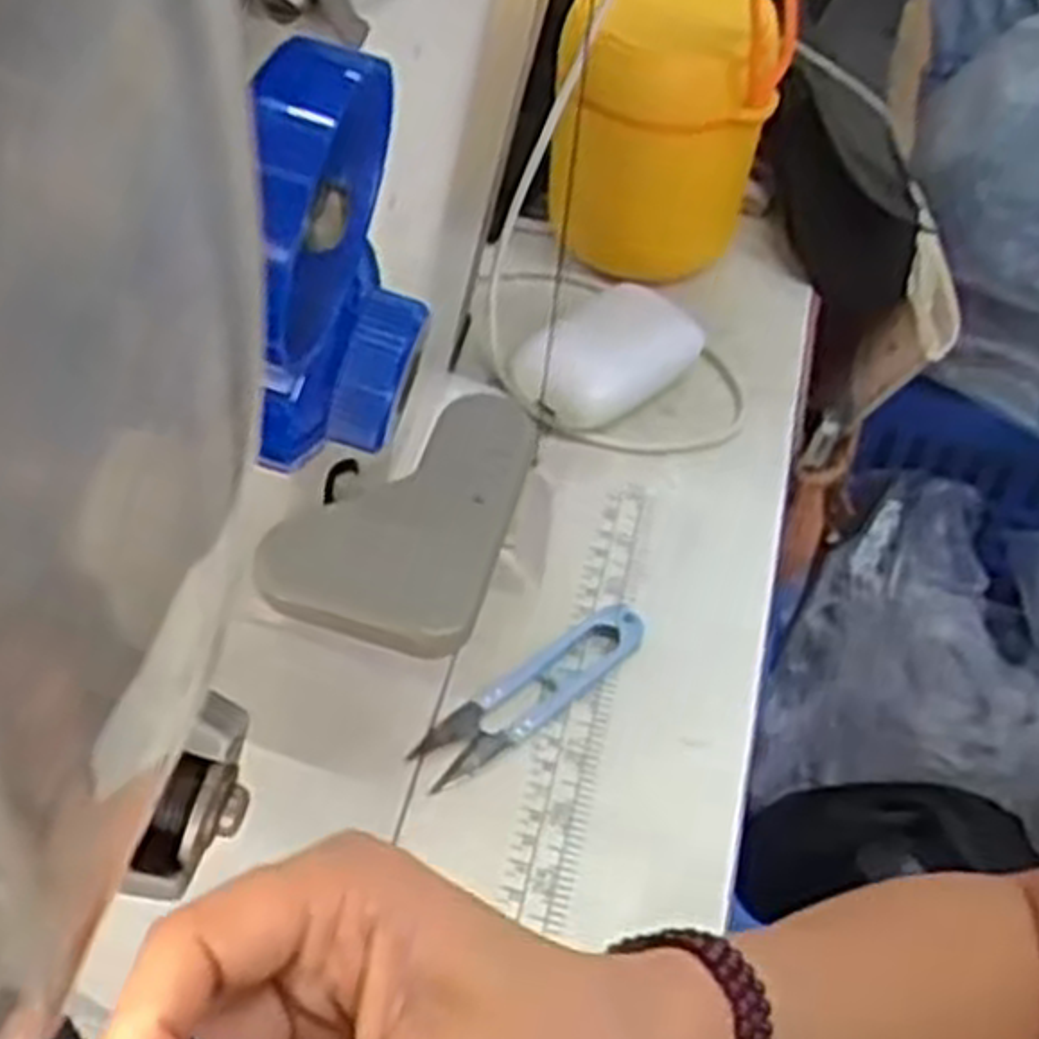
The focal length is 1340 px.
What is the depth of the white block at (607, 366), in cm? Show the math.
Endpoints: (529, 402), (676, 304)
Physical size ≈ 7.8 cm
Size in the image = √((676 - 529)² + (402 - 304)²) = 177 px
Distance from the camera = focal length × physical size / size in the image = 1340 × 7.8 / 177 = 59.1 cm
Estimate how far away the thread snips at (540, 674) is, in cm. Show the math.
Endpoints: (410, 761), (628, 607)
Physical size ≈ 9.7 cm
Size in the image = √((628 - 410)² + (761 - 607)²) = 267 px
Distance from the camera = focal length × physical size / size in the image = 1340 × 9.7 / 267 = 48.7 cm
